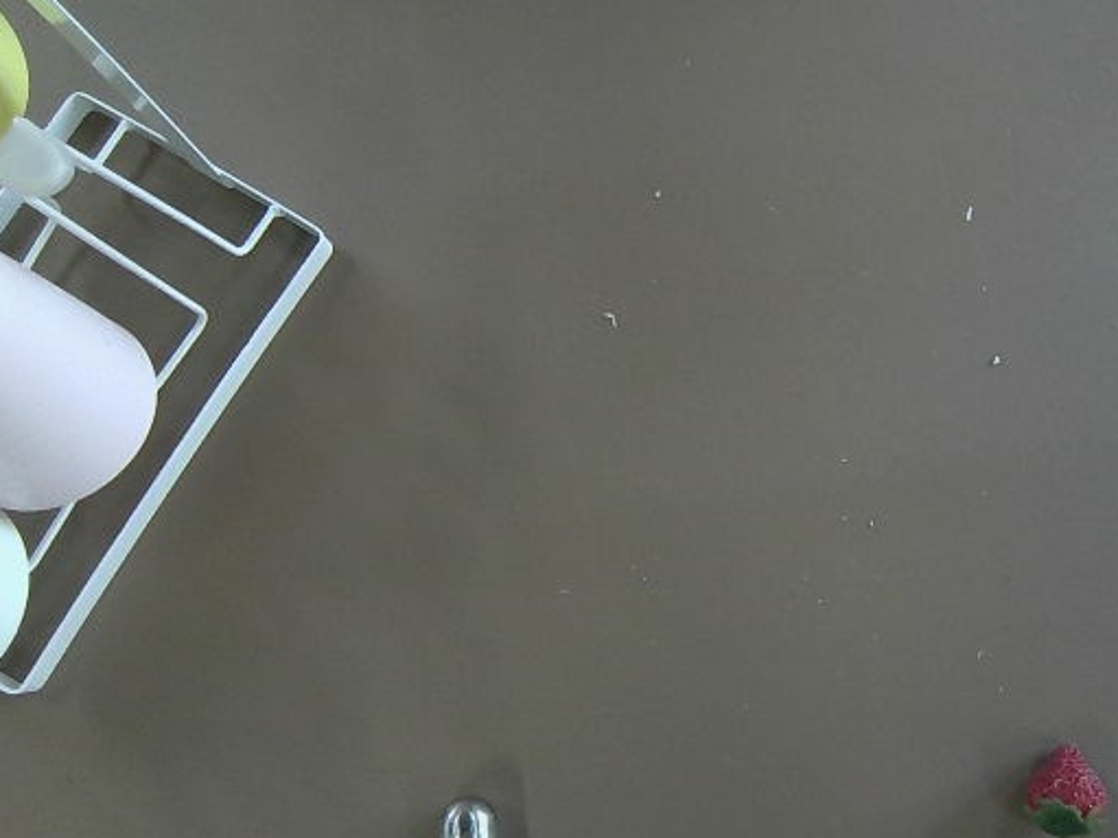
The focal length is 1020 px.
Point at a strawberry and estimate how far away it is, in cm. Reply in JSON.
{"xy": [1068, 795], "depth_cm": 41.8}
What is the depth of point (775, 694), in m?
0.438
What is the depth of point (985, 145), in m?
0.484
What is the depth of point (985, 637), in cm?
44.9
